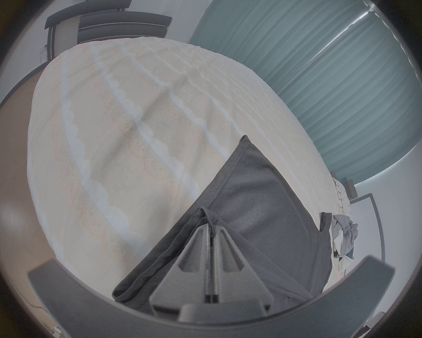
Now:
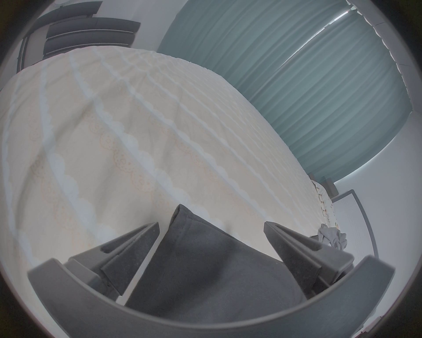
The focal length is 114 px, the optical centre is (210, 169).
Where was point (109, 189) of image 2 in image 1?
[209, 118]
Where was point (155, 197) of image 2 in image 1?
[230, 129]
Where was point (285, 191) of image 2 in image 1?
[304, 165]
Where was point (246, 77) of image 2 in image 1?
[276, 71]
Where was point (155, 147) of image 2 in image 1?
[226, 108]
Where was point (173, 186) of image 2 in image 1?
[238, 127]
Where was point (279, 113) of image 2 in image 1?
[305, 108]
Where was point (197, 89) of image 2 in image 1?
[238, 80]
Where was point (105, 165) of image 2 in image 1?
[205, 108]
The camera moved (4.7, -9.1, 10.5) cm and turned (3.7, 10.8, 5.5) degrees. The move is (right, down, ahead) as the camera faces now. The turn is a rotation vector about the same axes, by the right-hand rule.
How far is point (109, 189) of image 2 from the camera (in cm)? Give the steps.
Match in image 1: (209, 118)
Lens distortion: too large to triangulate
Depth ≈ 8.2 cm
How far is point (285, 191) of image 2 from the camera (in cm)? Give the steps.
Match in image 1: (304, 165)
Lens distortion: too large to triangulate
Depth ≈ 31.9 cm
